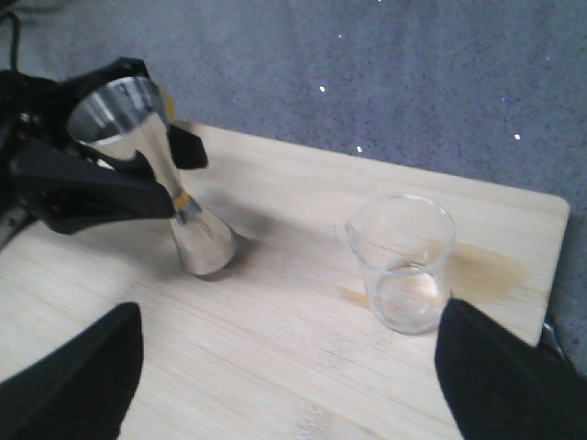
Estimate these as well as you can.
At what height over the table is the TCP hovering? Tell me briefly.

The tips are 125 millimetres up.

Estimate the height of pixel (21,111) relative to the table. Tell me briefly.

Its height is 129 millimetres.

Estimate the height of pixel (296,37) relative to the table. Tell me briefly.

Its height is 0 millimetres.

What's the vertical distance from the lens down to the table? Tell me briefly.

The camera is at 228 millimetres.

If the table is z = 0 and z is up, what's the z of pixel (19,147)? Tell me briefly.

It's 120 millimetres up.

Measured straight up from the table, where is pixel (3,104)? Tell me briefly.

It's 136 millimetres up.

